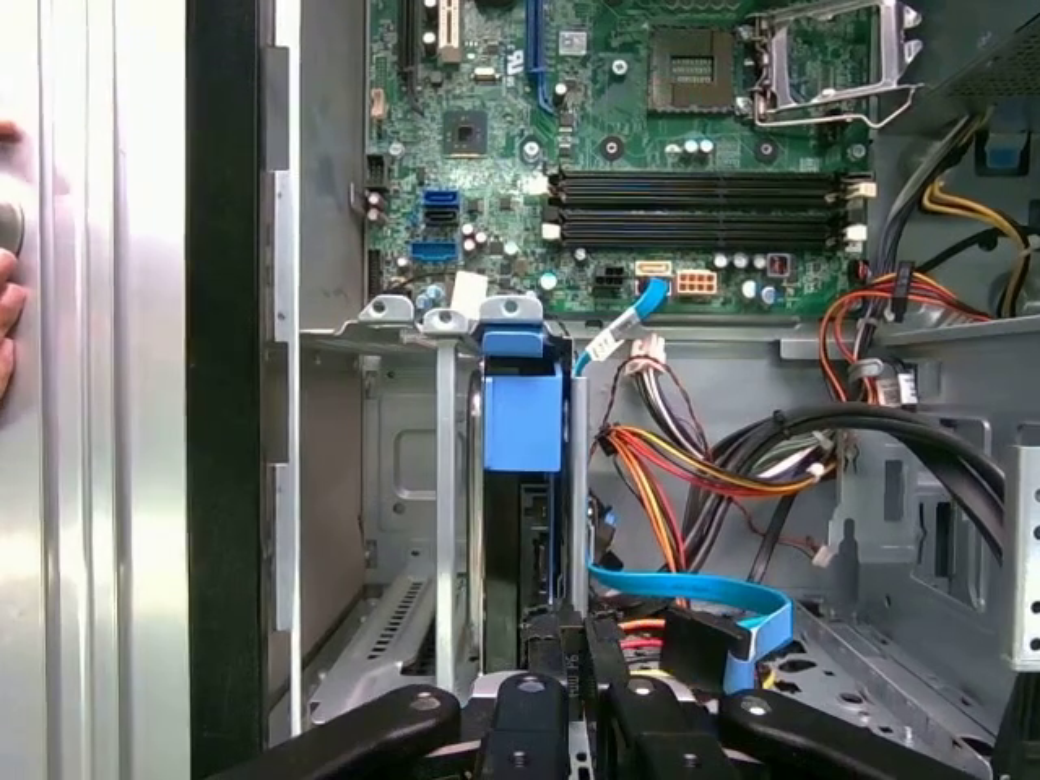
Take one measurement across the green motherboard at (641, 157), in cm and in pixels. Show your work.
Real size: about 24.3 cm
Edges: (368, 157), (868, 157)
Apparent size = 868 - 368 = 500 px
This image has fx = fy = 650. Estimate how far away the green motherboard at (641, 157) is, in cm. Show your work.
Depth = focal length * real size / apparent size = 650 * 24.3 / 500 = 31.6 cm
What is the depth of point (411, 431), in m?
0.334
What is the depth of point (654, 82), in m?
0.311
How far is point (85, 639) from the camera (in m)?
0.344
